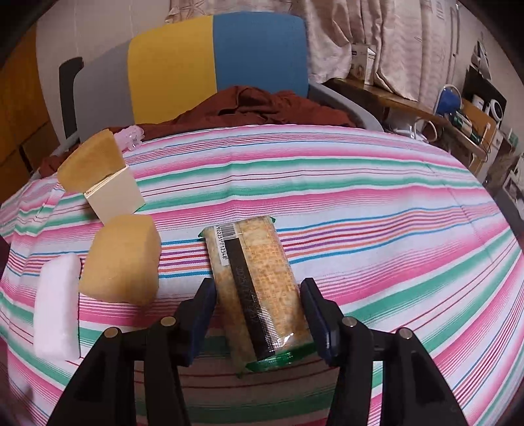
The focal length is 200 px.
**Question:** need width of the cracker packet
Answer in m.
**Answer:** 0.047 meters.

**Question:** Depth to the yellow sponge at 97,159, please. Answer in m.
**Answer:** 0.120 meters.

